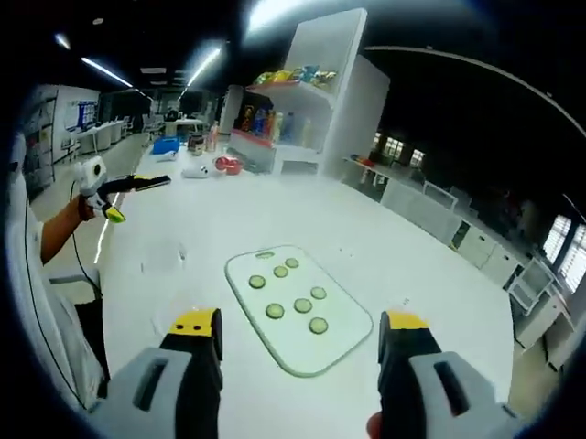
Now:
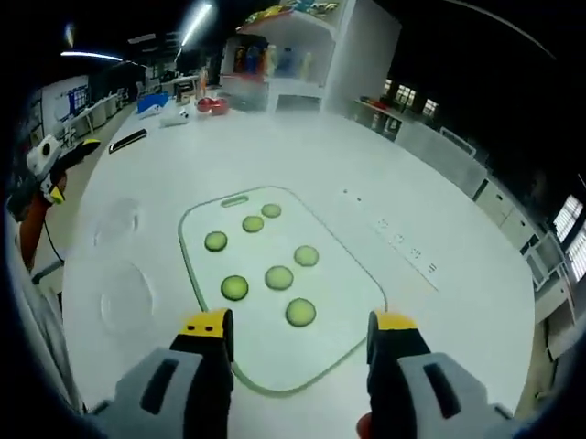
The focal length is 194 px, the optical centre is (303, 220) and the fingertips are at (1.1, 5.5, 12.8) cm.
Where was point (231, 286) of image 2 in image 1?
[273, 310]
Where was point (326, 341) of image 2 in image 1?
[336, 342]
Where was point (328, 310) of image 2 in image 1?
[335, 324]
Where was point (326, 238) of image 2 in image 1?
[330, 282]
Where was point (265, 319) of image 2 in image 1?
[296, 329]
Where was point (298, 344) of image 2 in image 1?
[318, 343]
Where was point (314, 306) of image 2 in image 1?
[326, 322]
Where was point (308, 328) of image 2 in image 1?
[323, 334]
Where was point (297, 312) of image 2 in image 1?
[316, 325]
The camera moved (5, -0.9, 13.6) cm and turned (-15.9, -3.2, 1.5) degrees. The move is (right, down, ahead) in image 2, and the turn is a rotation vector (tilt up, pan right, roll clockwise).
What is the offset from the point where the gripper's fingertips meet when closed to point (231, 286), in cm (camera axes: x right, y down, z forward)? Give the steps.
Same point in image 1: (273, 310)
Lens distortion: too large to triangulate
Depth: about 19.5 cm
Right of the camera: about -8.0 cm
Down from the camera: about 7.4 cm
From the fingertips = (right, down, depth) - fingertips = (-8.0, 7.4, 19.5) - (1.1, 5.5, 12.8) = (-9.1, 1.9, 6.7) cm
Between the fingers? no
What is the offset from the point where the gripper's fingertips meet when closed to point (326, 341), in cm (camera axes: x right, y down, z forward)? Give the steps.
Same point in image 1: (336, 342)
Lens distortion: too large to triangulate
Depth: about 17.4 cm
Right of the camera: about 2.5 cm
Down from the camera: about 12.8 cm
From the fingertips = (right, down, depth) - fingertips = (2.5, 12.8, 17.4) - (1.1, 5.5, 12.8) = (1.4, 7.3, 4.6) cm
Between the fingers? no
